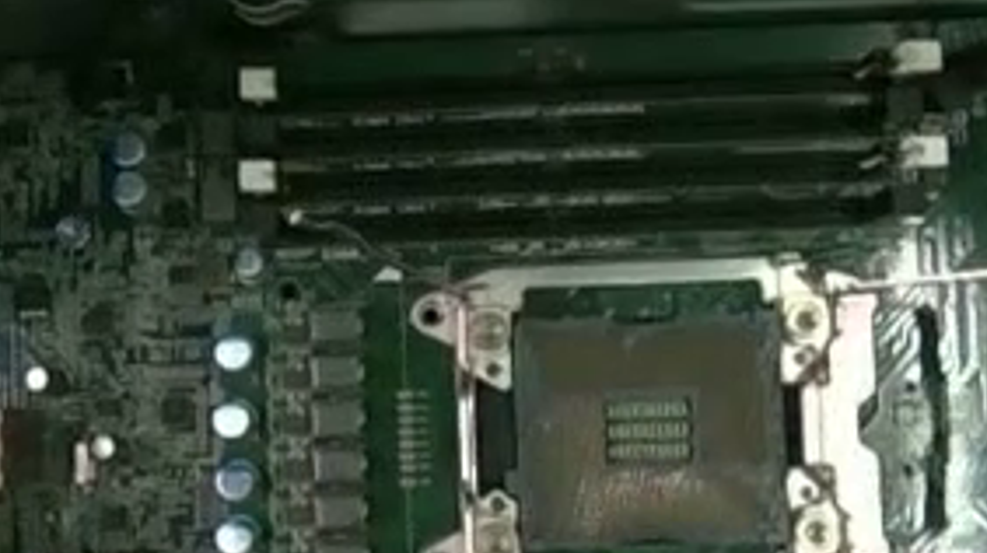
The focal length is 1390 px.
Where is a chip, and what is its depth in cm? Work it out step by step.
Position in the image: (652, 439)
Endpoints: (514, 436), (783, 427)
Apparent span = √((783 - 514)² + (436 - 427)²) = 269 px
Physical span ≈ 5.9 cm
Distance = focal length × physical span / apparent span = 1390 × 5.9 / 269 = 30.5 cm
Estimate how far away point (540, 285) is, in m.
0.31
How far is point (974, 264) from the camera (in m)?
0.30
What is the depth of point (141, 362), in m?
0.31
